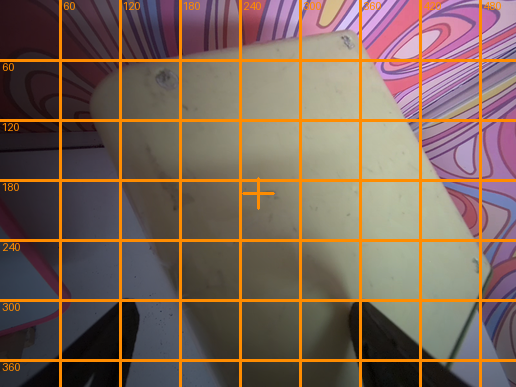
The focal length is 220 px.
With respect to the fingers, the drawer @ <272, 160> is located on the right.
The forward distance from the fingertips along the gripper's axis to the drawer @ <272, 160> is 3.9 cm.
